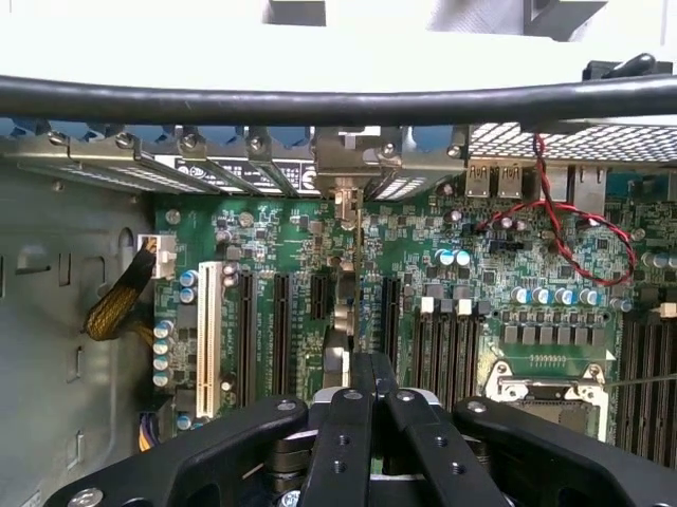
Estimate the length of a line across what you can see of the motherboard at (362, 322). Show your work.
Real span ≈ 29.3 cm
Opposite edges: (157, 322), (670, 322)
Apparent span = 670 - 157 = 513 px
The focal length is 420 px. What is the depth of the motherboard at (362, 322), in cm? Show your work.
Distance = focal length * real span / apparent span = 420 * 29.3 / 513 = 24.0 cm
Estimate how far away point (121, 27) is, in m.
0.08
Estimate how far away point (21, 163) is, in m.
0.13
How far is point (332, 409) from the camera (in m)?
0.11
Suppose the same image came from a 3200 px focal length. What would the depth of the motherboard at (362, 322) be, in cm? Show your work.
Distance = focal length * real span / apparent span = 3200 * 29.3 / 513 = 182.8 cm
